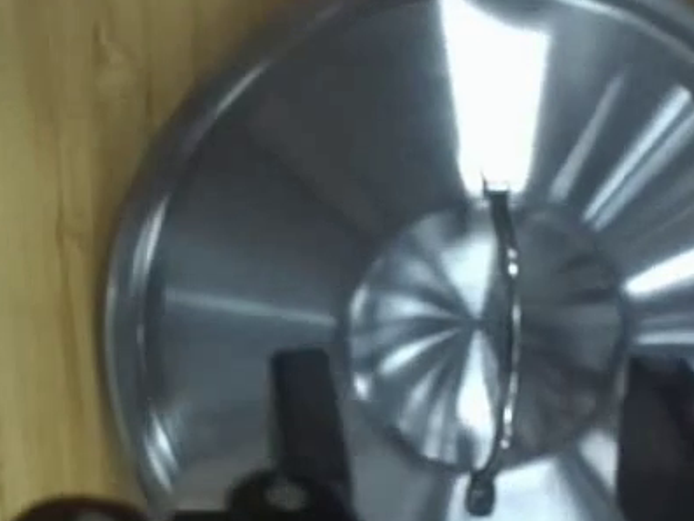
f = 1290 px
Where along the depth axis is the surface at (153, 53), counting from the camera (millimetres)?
202

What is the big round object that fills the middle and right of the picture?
A metal pot lid

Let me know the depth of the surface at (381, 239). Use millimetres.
208

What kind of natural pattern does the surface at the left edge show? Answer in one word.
Woodgrain

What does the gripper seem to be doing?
Reaching for a lid's handle

